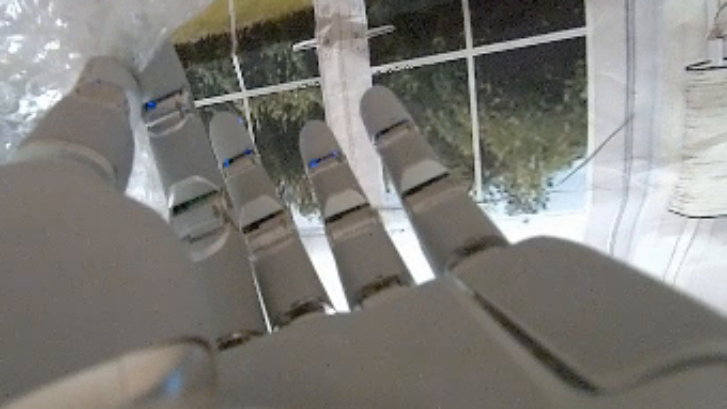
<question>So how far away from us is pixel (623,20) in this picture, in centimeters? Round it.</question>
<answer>Roughly 38 cm from the viewpoint.</answer>
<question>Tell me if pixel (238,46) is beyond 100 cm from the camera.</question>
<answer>no</answer>
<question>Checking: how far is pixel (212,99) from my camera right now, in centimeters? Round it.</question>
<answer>About 43 cm from the camera.</answer>
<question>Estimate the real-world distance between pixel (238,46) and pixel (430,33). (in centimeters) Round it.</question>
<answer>Somewhere around 16 cm.</answer>
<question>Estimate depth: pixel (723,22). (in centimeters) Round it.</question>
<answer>Somewhere near 38 cm.</answer>
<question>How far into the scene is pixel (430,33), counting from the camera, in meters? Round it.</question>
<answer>About 0.39 m.</answer>
